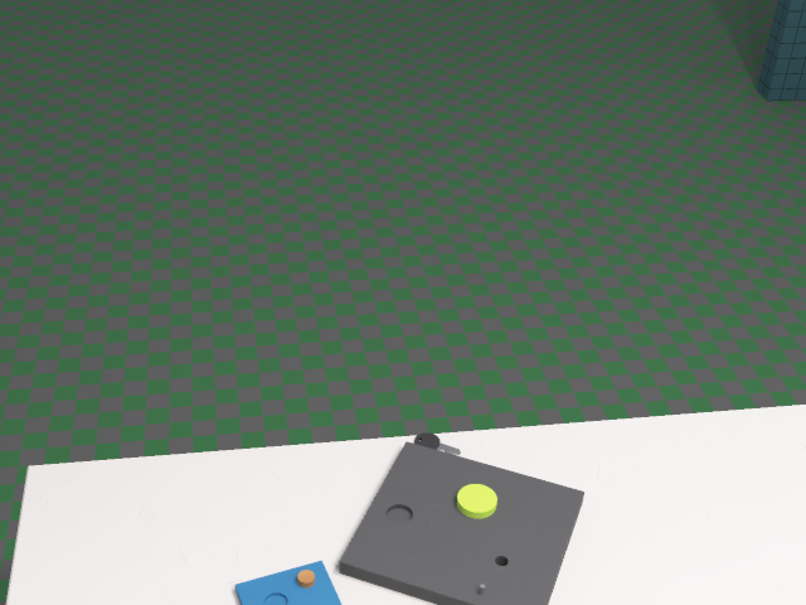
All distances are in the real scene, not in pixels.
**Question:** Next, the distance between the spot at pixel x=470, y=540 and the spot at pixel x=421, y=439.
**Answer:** 15.3 cm.

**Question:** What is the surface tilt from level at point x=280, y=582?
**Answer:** 0 degrees.

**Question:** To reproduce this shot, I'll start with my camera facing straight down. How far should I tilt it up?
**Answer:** 55 degrees.

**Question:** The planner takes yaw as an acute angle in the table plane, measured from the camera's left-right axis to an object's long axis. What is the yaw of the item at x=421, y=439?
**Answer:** 5 degrees.

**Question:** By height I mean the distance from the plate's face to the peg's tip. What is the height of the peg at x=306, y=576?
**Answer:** 0.7 cm.

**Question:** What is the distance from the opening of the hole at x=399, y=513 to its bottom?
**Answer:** 0.5 cm.

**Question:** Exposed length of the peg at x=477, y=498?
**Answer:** 0.8 cm.

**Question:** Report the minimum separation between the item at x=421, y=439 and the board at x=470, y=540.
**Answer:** 0.7 cm.

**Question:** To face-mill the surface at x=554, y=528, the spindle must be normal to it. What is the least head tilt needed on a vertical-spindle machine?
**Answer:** 0 degrees.

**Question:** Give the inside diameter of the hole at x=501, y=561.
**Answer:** 1.2 cm.

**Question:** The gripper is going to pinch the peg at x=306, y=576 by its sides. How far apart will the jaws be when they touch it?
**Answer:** 1.5 cm.

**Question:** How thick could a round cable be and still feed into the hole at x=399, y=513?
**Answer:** 2.5 cm.

